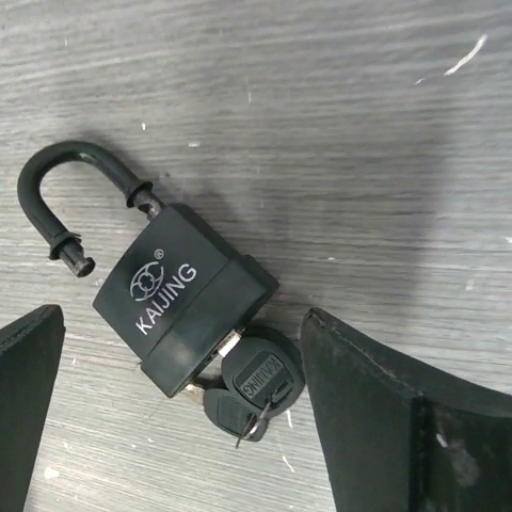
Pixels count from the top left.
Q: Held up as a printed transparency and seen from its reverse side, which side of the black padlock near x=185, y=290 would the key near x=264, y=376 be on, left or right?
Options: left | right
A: left
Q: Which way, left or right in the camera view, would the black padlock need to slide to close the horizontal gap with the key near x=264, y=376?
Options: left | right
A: right
